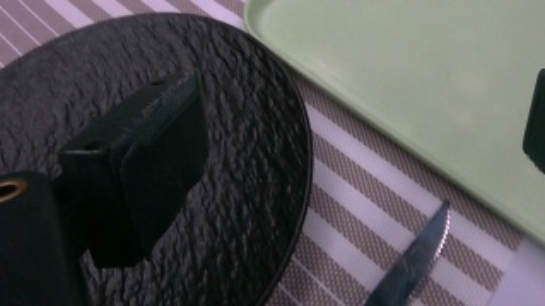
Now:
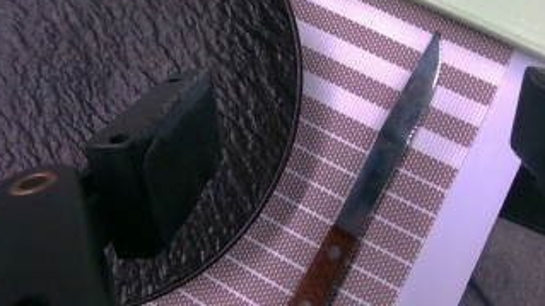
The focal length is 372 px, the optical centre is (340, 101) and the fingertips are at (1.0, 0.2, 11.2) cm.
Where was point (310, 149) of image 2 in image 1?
[293, 294]
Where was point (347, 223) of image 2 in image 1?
out of view
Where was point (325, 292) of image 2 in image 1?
out of view
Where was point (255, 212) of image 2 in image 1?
out of view
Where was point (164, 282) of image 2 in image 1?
out of view
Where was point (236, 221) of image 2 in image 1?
out of view
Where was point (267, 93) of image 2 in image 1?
[267, 221]
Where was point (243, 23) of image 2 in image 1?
[264, 149]
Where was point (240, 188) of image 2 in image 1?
out of view
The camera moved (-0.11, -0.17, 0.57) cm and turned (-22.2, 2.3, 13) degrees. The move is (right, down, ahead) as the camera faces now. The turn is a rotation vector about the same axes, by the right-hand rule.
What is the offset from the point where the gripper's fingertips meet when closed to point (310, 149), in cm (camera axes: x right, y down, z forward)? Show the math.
In image 1: (293, 294)
Lens distortion: small
Without the rotation = (293, 294) rotated by (22.2, -2.3, -13) degrees = (308, 143)
Shift in y = 143 − 149 = -6 px, too small to triangulate
Estimated depth ≈ 18.5 cm
Right of the camera = (x − centre x) × depth / focal length = (310 − 340) × 18.5 / 372 = -1.5 cm
Down from the camera = (y − centre y) × depth / focal length = (149 − 101) × 18.5 / 372 = 2.4 cm
Offset = (right, down, depth) − fingertips = (-1.5, 2.4, 18.5) − (1.0, 0.2, 11.2) = (-2.5, 2.2, 7.3) cm
Between the fingers? no
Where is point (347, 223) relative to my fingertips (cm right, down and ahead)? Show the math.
In image 1: out of view, so can't triangulate
Estimated depth ≈ 17.4 cm
Right of the camera = (x − centre x) × depth / focal length = (347 − 340) × 17.4 / 372 = 0.3 cm
Down from the camera = (y − centre y) × depth / focal length = (223 − 101) × 17.4 / 372 = 5.7 cm
Offset = (right, down, depth) − fingertips = (0.3, 5.7, 17.4) − (1.0, 0.2, 11.2) = (-0.7, 5.5, 6.2) cm
Between the fingers? no
